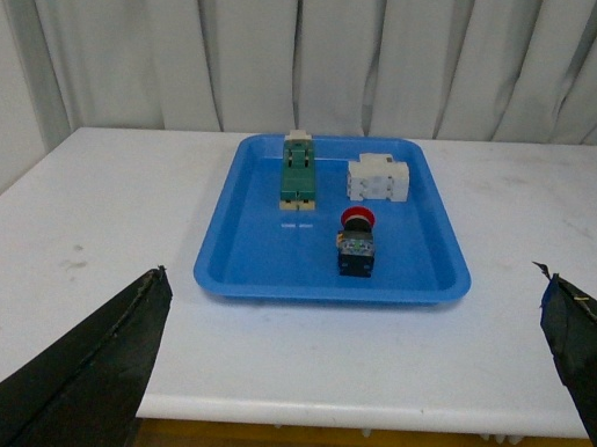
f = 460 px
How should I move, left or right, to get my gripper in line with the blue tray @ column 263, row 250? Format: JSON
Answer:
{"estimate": "left"}
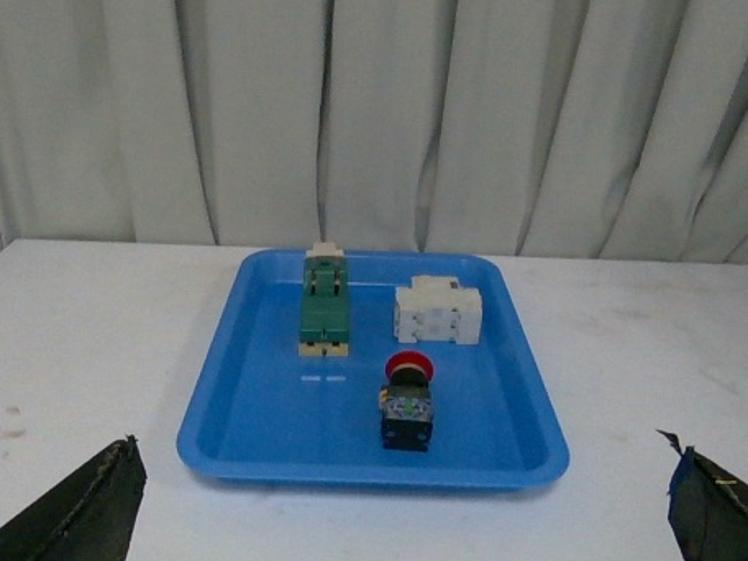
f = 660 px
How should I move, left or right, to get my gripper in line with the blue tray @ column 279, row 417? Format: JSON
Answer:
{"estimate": "left"}
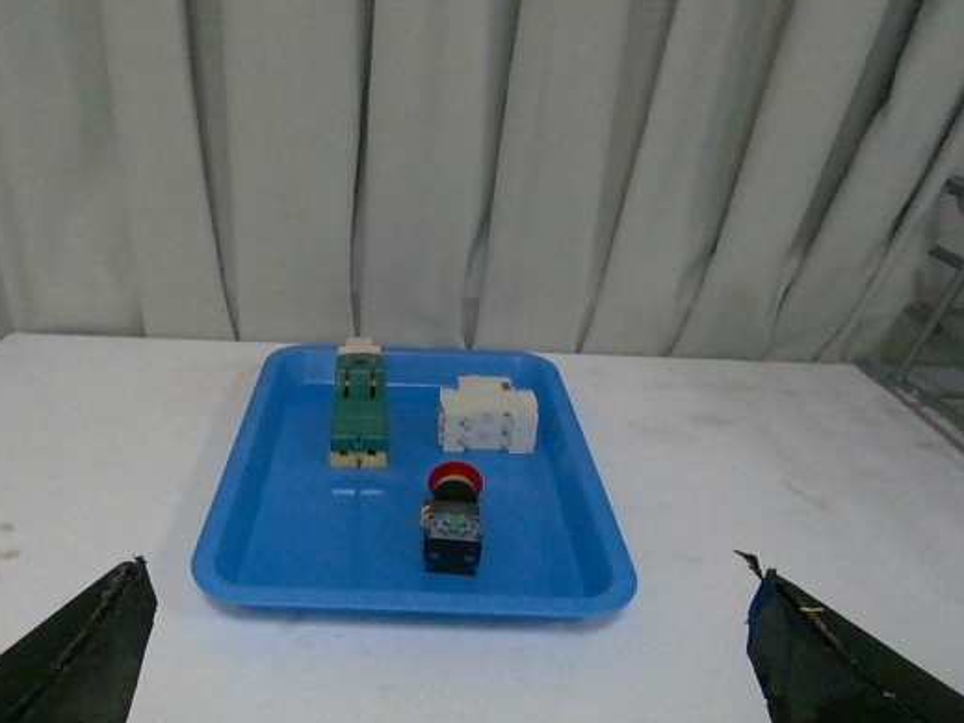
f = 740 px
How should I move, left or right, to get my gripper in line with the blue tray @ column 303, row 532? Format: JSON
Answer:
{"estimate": "left"}
